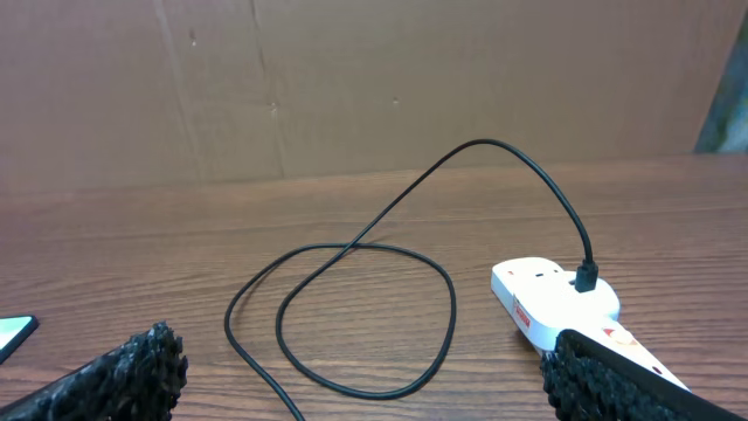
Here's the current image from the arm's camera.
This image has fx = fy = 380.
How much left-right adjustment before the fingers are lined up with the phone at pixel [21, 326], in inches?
13.2 in left, more or less.

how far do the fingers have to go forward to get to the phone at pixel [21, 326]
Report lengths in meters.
0.206 m.

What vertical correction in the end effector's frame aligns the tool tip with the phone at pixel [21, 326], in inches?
It's 7.1 in down.

